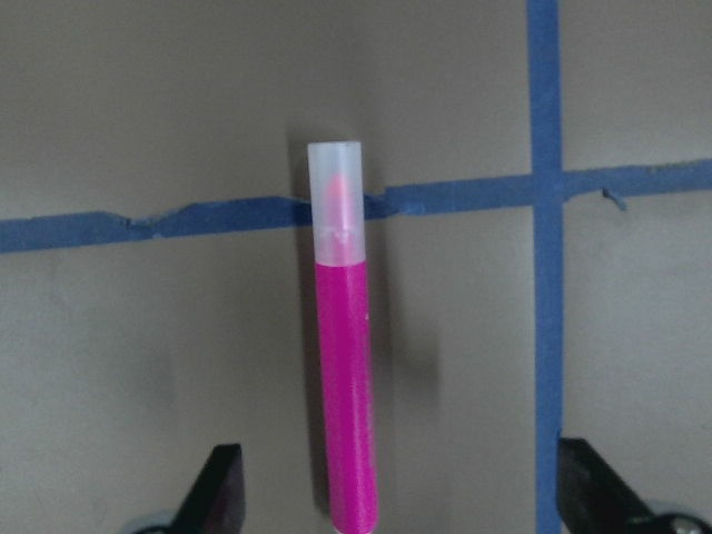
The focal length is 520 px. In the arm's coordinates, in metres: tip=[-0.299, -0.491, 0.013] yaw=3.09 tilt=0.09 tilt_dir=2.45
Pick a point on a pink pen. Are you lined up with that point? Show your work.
Pink pen: at (335, 161)
Where the gripper would land: (388, 425)
Gap right in the picture ≈ -0.016 m
Gap up in the picture ≈ 0.089 m
Picture right, in the arm's axes = (cos(yaw), sin(yaw)) = (cos(3.09), sin(3.09)) = (-0.999, 0.052)
Picture up, in the arm's axes = (-sin(yaw), cos(yaw)) = (-0.052, -0.999)
Move = gap right * picture right + gap up * picture up = -0.016 * (-0.999, 0.052) + 0.089 * (-0.052, -0.999) = (0.011, -0.090) m
Target = tip + move = (-0.299, -0.491) + (0.011, -0.090) = (-0.288, -0.581) m
Distance to move = sqrt(0.011^2 + (-0.090)^2) = 0.091 m
Lined up (within 0.02 m)? 0.091 >= 0.02, so no
